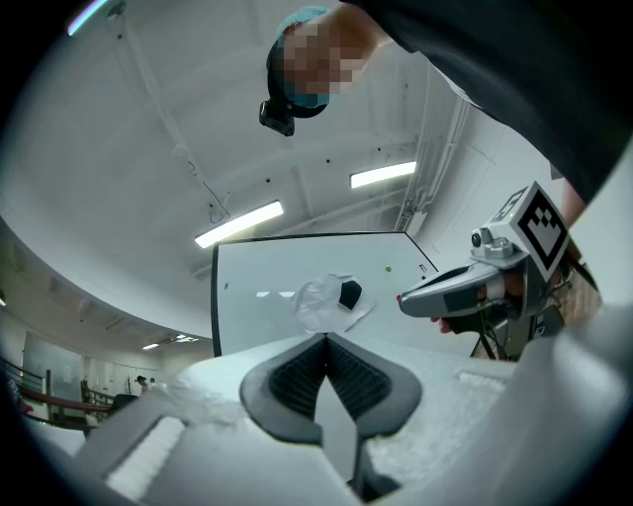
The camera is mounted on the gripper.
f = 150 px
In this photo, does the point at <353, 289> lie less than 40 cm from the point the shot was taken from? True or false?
false

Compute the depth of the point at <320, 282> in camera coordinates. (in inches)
~21.7 in

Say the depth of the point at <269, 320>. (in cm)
~41.7 cm

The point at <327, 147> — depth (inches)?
~90.1 in

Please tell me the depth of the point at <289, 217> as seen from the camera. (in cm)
~308.5 cm

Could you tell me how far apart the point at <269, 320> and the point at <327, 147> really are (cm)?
~280.6 cm

